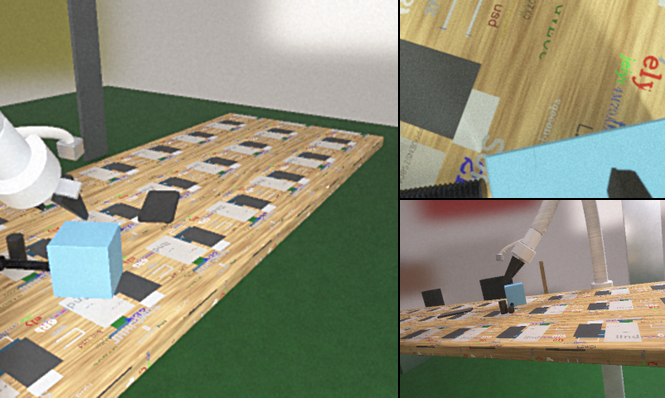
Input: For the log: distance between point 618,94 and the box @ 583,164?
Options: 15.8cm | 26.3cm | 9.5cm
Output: 9.5cm
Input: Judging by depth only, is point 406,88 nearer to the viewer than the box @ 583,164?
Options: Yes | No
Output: No
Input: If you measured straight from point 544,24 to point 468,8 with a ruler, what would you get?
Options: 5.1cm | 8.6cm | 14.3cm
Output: 5.1cm
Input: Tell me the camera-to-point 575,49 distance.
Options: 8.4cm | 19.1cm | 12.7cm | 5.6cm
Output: 19.1cm
